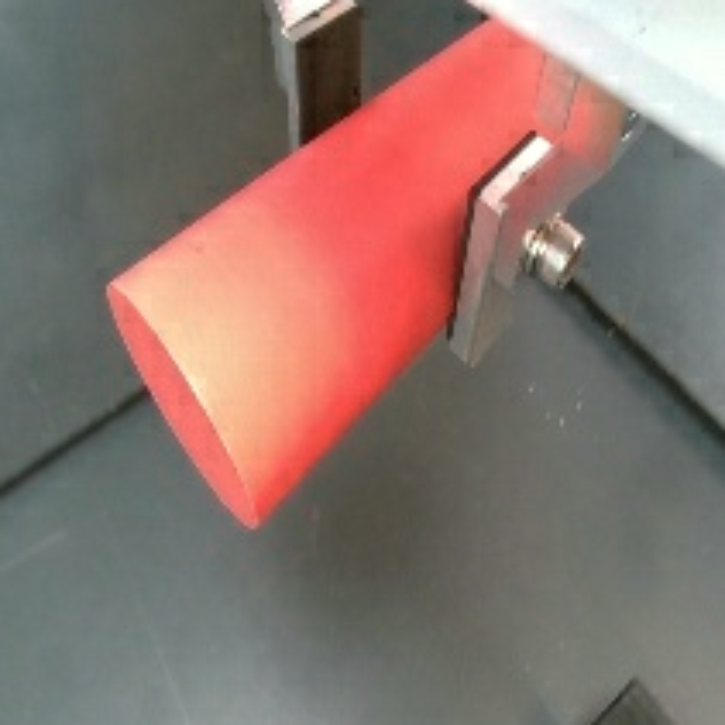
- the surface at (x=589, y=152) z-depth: 11 centimeters.
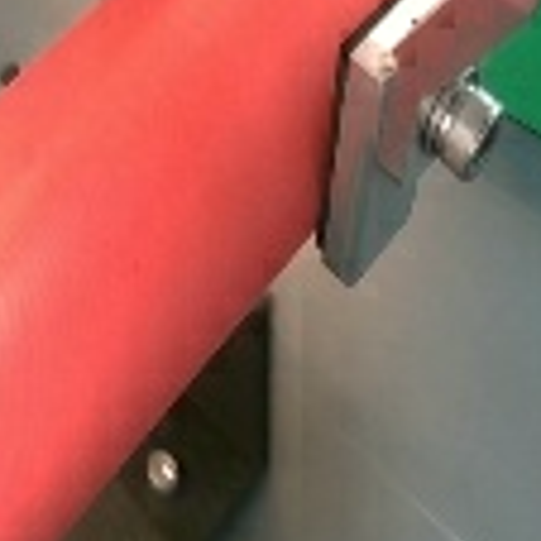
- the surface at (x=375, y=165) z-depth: 13 centimeters.
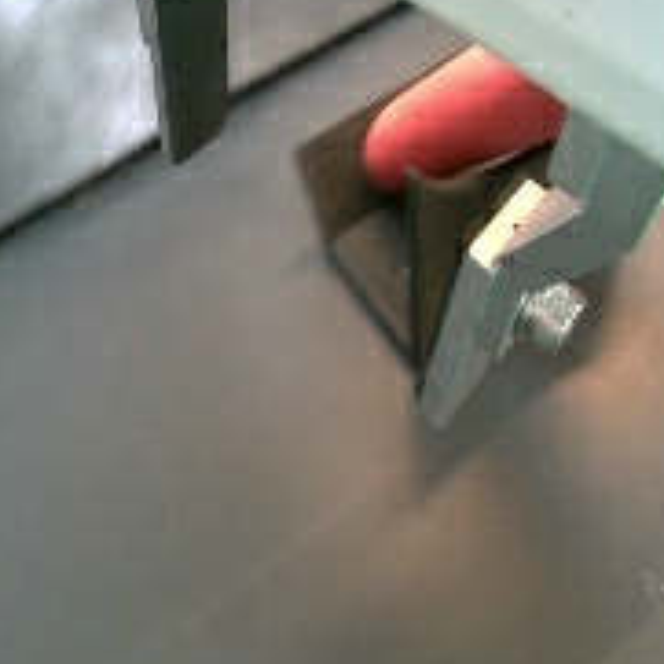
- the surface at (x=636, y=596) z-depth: 19 centimeters.
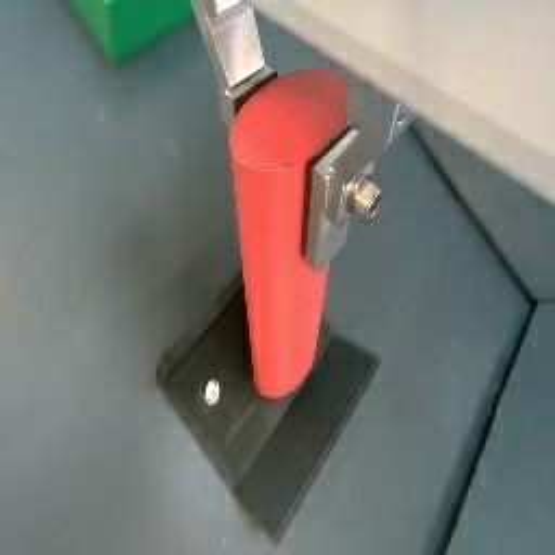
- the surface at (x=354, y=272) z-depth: 31 centimeters.
